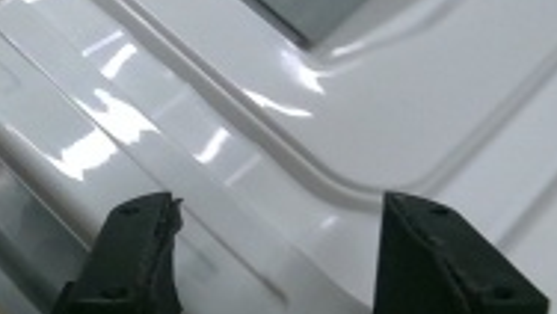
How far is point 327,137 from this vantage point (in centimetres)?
15.9

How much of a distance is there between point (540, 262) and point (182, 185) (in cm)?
8.1

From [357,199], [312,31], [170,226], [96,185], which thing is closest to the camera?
[170,226]

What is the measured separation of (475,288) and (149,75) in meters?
0.110

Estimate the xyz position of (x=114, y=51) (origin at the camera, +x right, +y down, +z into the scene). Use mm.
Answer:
(-42, -27, 165)

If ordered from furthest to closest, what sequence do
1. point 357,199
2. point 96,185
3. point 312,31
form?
1. point 312,31
2. point 357,199
3. point 96,185

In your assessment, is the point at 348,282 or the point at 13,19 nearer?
the point at 348,282

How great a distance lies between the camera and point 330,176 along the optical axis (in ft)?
0.495

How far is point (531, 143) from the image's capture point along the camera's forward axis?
0.173m

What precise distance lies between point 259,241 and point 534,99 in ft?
0.319

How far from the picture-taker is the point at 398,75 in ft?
0.577

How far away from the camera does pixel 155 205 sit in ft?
0.326

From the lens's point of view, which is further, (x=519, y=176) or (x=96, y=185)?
(x=519, y=176)

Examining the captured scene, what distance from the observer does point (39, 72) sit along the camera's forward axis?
0.145m

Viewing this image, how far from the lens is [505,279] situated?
7.8 cm

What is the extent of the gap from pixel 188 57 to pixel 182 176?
0.045 m

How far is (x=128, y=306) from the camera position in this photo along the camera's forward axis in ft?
0.237

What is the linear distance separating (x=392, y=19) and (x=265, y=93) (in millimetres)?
46

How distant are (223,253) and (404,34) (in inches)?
3.69

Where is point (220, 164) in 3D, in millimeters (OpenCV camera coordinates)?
(-14, 2, 148)

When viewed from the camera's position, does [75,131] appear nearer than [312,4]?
Yes

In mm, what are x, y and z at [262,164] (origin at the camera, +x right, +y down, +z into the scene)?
(-4, 2, 154)

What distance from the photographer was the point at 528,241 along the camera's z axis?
151 millimetres
